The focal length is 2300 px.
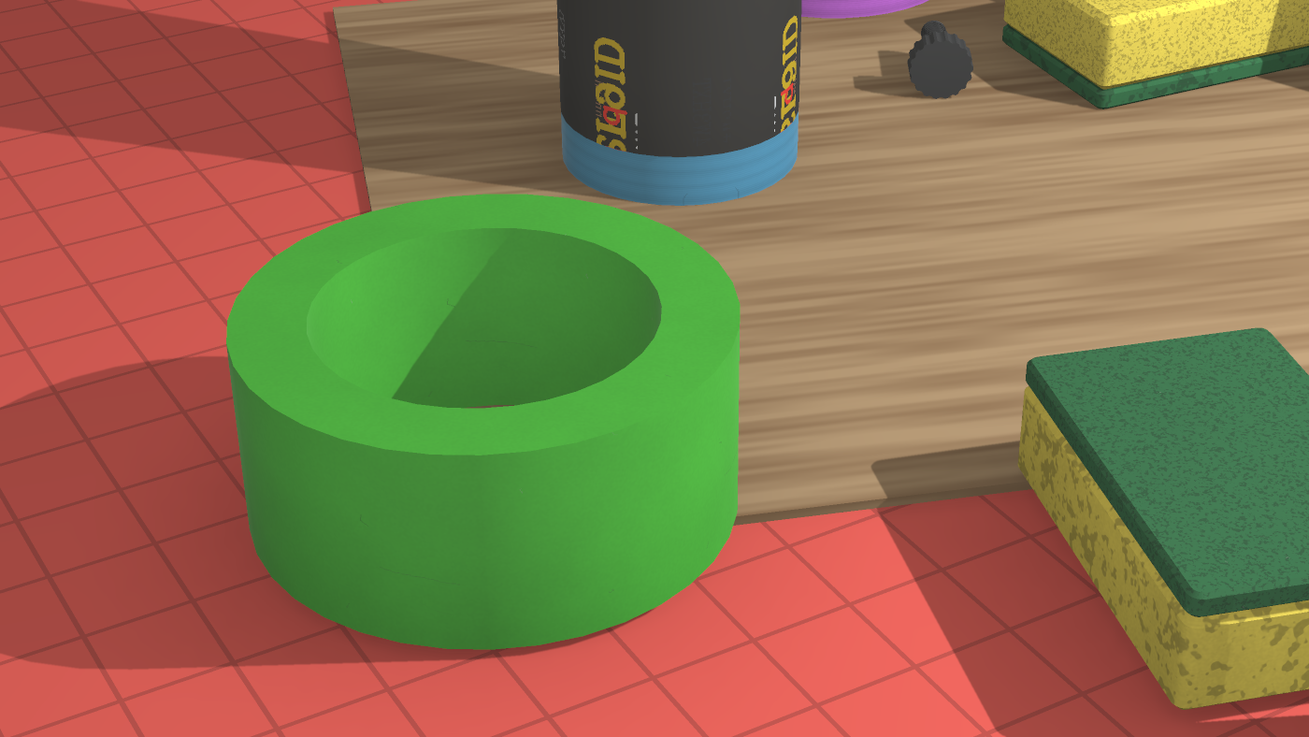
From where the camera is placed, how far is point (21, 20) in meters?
0.76

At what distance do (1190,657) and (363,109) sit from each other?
33.9 centimetres

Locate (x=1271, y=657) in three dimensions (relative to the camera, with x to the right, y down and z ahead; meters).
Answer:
(0.120, 0.056, 0.448)

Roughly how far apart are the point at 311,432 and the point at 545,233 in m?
0.09

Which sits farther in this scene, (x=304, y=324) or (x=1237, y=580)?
(x=304, y=324)

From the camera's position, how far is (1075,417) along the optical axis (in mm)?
488

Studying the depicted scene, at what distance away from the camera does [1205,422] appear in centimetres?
48.6

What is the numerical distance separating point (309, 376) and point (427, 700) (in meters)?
0.07

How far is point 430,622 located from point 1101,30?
0.31m

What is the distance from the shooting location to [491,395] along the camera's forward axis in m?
0.55

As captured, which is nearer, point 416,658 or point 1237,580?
point 1237,580

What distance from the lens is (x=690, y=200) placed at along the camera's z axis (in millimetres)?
635

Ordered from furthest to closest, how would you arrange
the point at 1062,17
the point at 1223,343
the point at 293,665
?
the point at 1062,17 → the point at 1223,343 → the point at 293,665

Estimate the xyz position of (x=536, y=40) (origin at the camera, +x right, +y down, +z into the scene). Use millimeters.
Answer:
(-38, -104, 732)

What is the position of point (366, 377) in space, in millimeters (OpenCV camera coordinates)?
(-66, 2, 528)

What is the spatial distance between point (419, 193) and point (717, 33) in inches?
3.84

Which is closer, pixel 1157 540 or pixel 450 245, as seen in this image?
pixel 1157 540

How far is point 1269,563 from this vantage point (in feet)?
1.46

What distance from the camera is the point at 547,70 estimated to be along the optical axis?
2.338 ft

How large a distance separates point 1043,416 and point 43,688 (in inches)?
8.63

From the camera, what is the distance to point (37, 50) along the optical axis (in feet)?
2.41

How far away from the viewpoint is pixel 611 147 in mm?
633

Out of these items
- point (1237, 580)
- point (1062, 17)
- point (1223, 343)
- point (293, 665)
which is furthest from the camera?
point (1062, 17)
